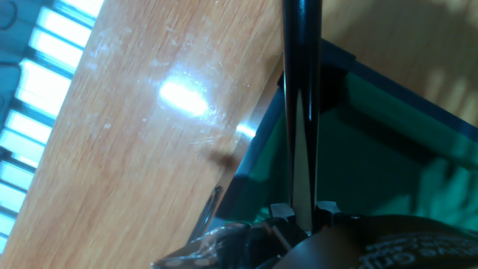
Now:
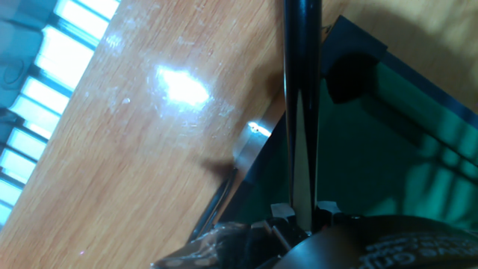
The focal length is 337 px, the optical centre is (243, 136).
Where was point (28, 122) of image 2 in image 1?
[15, 155]
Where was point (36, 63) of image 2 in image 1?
[17, 96]
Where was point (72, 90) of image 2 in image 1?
[55, 119]
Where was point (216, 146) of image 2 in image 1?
[200, 163]
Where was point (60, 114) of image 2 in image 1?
[45, 144]
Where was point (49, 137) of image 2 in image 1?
[36, 167]
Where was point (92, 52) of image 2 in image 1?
[69, 81]
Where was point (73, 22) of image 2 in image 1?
[49, 54]
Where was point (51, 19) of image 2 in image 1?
[28, 52]
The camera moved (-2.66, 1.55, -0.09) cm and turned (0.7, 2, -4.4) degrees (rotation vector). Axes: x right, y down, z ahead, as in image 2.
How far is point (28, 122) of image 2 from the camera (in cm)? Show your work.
Match in image 1: (15, 155)
Lens distortion: small
With the camera's turn undone = (15, 155) rotated by (-0.7, -2, 4.4) degrees = (-4, 141)
Disparity in x = -4 − 28 = -32 px
Pixels from centre = -4 − 243 = -247 px
Depth = (focal length × move right − pixels from centre × move ahead) / disparity = (337 × (-2.66) − (-247) × (-0.09)) / (-32) = (-896.42 − 22.23) / (-32) = -918.65 / (-32) = 28.7 cm
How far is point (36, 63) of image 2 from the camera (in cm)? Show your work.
Match in image 1: (17, 96)
Lens distortion: small
With the camera's turn undone = (17, 96) rotated by (-0.7, -2, 4.4) degrees = (4, 81)
Disparity in x = 4 − 36 = -32 px
Pixels from centre = 4 − 243 = -239 px
Depth = (focal length × move right − pixels from centre × move ahead) / disparity = (337 × (-2.66) − (-239) × (-0.09)) / (-32) = (-896.42 − 21.51) / (-32) = -917.93 / (-32) = 28.7 cm
